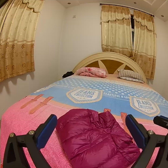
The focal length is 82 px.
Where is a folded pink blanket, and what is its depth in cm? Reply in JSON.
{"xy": [93, 72], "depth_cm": 143.3}
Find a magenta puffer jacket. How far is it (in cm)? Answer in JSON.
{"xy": [95, 139], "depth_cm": 24.1}
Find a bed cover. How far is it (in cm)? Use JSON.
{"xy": [25, 127], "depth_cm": 27.6}
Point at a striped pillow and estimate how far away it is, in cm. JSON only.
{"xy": [130, 76], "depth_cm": 154.8}
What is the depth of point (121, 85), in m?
1.075
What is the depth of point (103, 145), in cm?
21.4
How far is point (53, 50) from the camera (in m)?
1.694
